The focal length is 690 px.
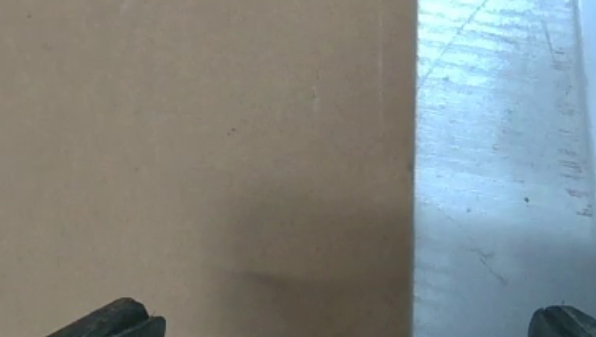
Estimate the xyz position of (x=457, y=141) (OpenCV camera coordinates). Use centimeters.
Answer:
(3.6, -0.6, 15.3)

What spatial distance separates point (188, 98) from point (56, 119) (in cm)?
4.0

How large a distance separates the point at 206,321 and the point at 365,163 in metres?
0.06

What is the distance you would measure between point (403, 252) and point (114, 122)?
0.08 meters

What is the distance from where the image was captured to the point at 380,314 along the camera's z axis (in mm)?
165

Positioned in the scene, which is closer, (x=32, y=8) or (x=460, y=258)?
(x=460, y=258)

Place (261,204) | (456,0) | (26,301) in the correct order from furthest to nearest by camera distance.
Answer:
(26,301)
(261,204)
(456,0)

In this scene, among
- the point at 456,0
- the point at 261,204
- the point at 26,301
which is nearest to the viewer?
the point at 456,0

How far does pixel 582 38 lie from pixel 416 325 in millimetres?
75

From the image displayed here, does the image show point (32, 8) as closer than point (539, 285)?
No

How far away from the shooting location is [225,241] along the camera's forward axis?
0.583ft

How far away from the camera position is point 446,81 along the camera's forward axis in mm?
152

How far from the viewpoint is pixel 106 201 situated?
189 millimetres

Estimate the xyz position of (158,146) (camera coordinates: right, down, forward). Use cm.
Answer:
(-3.5, -0.5, 18.0)

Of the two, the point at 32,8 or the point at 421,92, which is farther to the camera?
the point at 32,8

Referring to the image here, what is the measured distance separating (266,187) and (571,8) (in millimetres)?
81

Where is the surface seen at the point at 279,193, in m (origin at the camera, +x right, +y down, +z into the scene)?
(-0.004, 0.007, 0.171)

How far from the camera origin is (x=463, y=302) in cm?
15.7

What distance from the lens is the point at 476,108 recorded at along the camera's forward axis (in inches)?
5.93

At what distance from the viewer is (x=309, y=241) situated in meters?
0.17

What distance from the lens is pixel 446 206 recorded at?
0.512 ft

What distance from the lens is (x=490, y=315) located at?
0.510 ft
